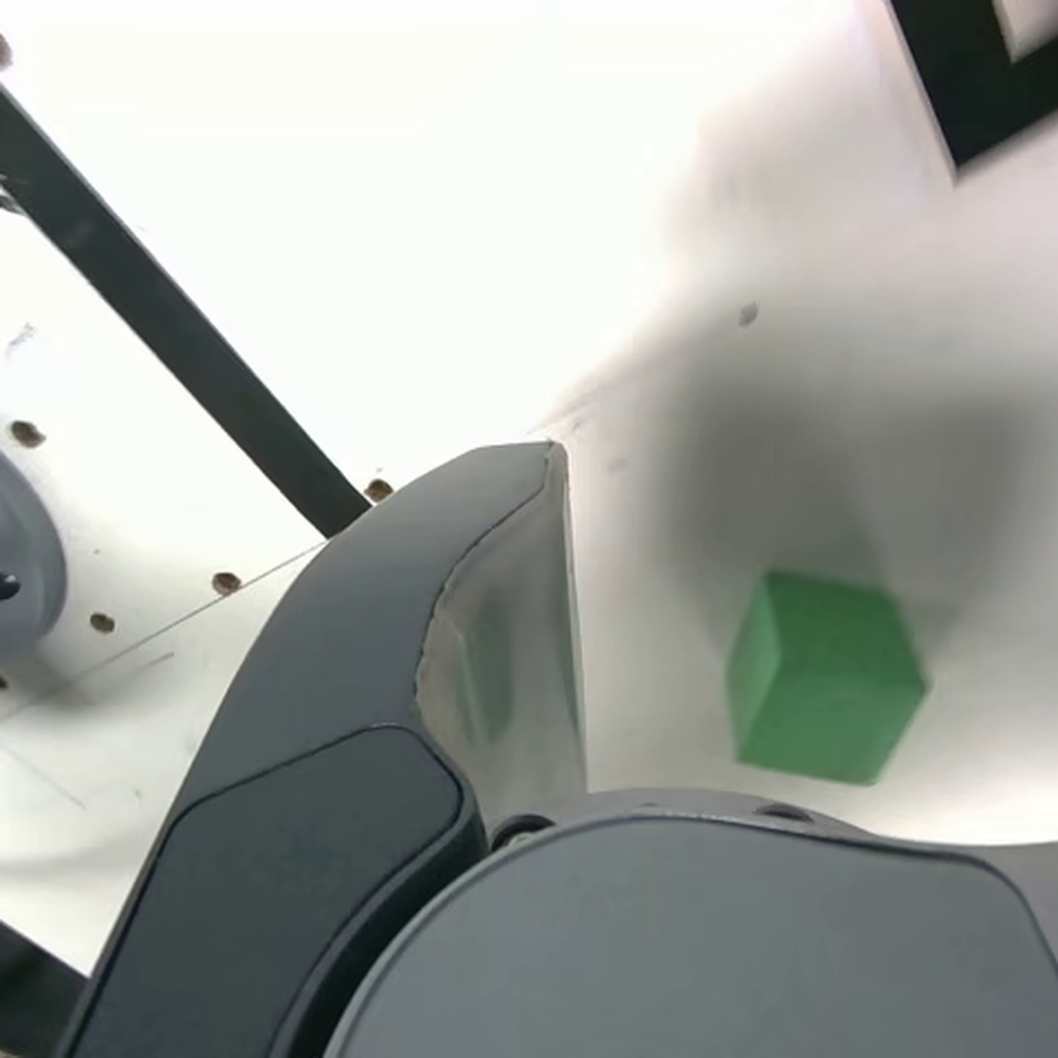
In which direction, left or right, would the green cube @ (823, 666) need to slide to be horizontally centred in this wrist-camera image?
left

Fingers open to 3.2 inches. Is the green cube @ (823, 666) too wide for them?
nope

